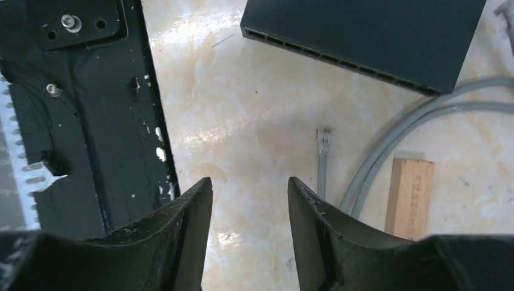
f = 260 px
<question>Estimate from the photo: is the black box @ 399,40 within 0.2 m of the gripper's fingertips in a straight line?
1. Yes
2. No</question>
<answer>1.</answer>
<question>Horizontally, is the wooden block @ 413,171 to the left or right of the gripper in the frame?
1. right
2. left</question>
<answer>1.</answer>
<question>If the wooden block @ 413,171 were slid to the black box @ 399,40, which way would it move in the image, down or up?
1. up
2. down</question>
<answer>1.</answer>
